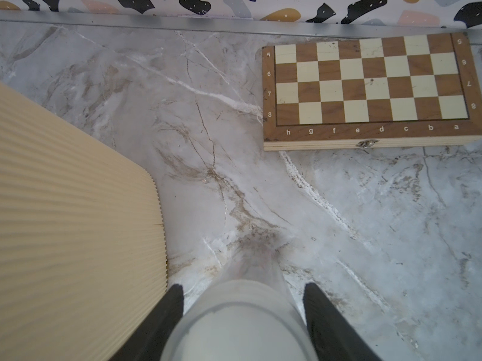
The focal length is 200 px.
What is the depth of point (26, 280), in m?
0.093
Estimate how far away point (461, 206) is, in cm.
23.0
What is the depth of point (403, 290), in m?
0.221
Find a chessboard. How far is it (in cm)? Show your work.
Pixel: (387, 92)
Opposite edges: (372, 38), (376, 146)
Apparent span = √((376 - 372)² + (146 - 38)²) = 108 px
Actual span ≈ 12.4 cm
Depth = focal length × actual span / apparent span = 200 × 12.4 / 108 = 23.0 cm
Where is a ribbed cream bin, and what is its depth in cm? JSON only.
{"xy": [62, 246], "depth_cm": 11.5}
